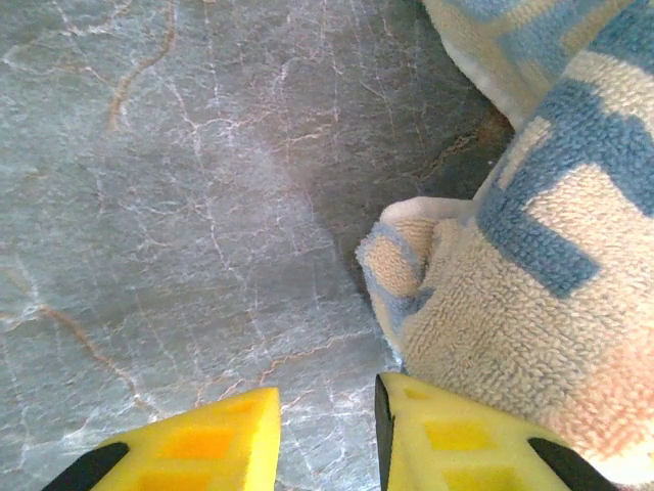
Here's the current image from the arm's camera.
Q1. To aim at the blue-patterned towel seen at (531, 297), where should the TCP go, across and up or down?
A1. Right 0.043m / up 0.026m.

